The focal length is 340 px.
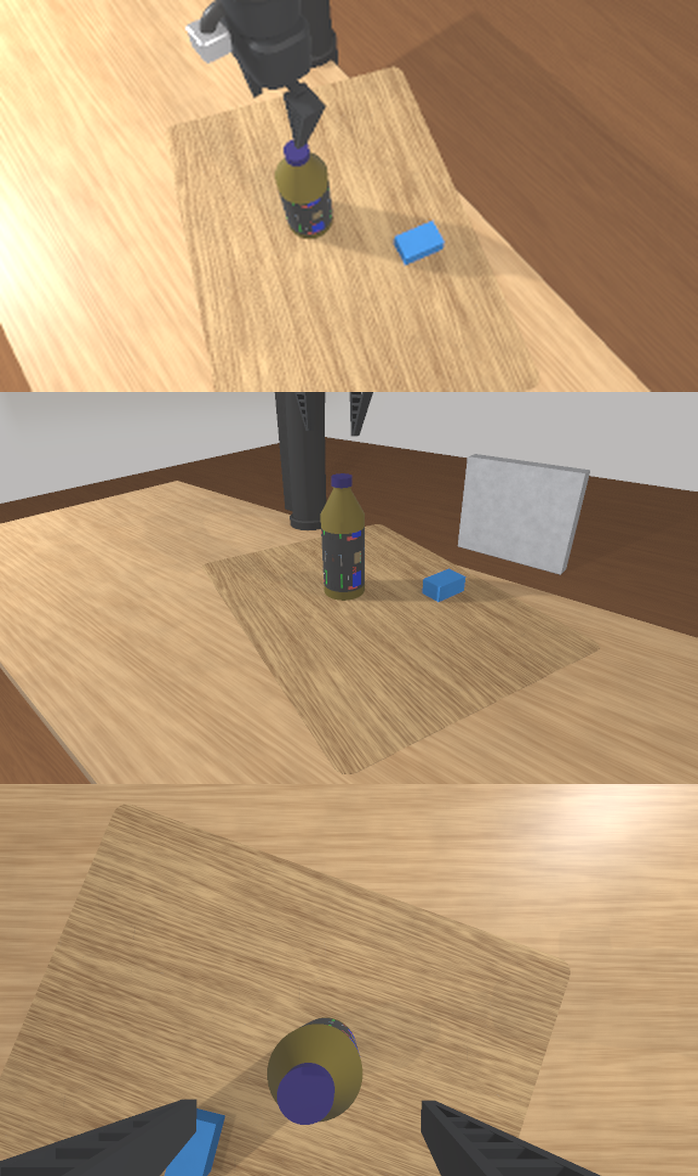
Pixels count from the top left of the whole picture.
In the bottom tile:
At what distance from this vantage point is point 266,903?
1.234 feet

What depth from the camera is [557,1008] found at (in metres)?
0.372

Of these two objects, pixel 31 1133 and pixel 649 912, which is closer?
pixel 31 1133

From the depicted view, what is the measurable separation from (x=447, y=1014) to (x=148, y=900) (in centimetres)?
34.9

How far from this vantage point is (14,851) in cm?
37.7

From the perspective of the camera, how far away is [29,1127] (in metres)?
0.357

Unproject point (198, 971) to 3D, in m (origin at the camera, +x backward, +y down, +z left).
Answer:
(-0.370, -0.010, 0.164)

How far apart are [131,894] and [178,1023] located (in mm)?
151

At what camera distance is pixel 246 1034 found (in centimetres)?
36.6

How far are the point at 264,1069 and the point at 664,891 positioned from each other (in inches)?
19.04

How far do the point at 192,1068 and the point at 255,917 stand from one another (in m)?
0.175

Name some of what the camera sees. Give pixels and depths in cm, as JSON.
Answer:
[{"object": "bottle", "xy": [312, 1081], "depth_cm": 18.0}, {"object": "block", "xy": [199, 1147], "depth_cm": 33.2}]

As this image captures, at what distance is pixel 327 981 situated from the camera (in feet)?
1.217

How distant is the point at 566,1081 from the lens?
36.7cm

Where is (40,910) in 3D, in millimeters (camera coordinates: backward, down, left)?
(-373, -77, 336)

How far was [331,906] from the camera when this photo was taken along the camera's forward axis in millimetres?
377
